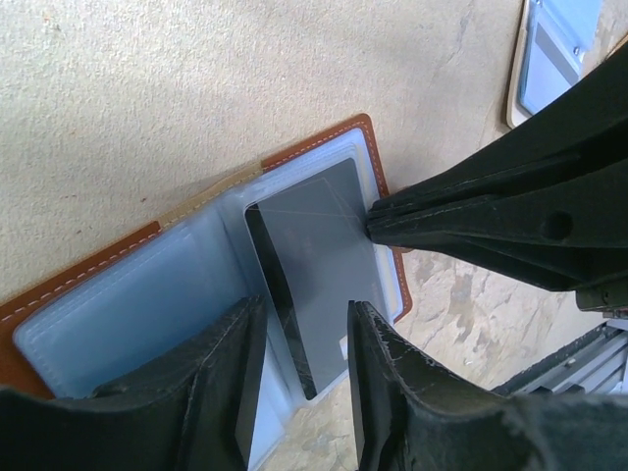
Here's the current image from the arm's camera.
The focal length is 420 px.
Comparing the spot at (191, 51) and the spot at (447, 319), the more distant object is the spot at (447, 319).
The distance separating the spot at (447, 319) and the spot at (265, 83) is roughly 17.8 cm.
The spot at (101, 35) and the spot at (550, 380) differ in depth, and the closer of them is the spot at (101, 35).
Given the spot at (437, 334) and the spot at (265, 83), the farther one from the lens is the spot at (437, 334).
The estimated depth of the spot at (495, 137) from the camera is 25.6 cm.
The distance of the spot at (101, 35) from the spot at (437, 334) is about 21.9 cm.
